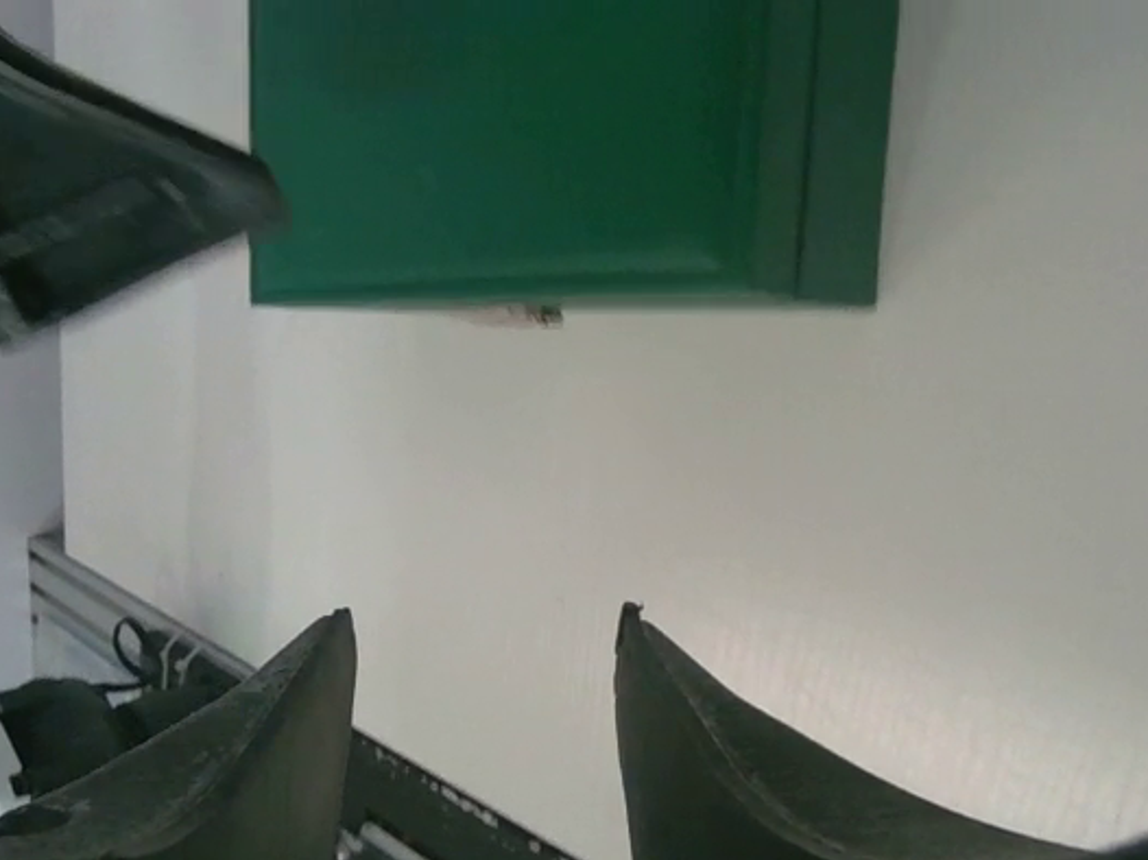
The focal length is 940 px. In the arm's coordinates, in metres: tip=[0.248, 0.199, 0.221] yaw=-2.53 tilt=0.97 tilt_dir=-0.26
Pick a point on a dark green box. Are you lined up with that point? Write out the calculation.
Dark green box: pixel (533, 151)
Where the gripper would land if it went straight down: (939, 477)
Error right in the image ≈ -0.096 m
Error up in the image ≈ 0.099 m
Image right, in the arm's axes = (cos(yaw), sin(yaw)) = (cos(-2.53), sin(-2.53)) = (-0.819, -0.574)
Image up, in the arm's axes = (-sin(yaw), cos(yaw)) = (0.574, -0.819)
Move = error right · image right + error up · image up = -0.096 · (-0.819, -0.574) + 0.099 · (0.574, -0.819) = (0.135, -0.026) m
New position = tip + move = (0.248, 0.199) + (0.135, -0.026) = (0.383, 0.173) m
Length of the move = √(0.135² + (-0.026)²) = 0.137 m
Lined up (within 0.02 m)? 0.137 ≥ 0.02, so no
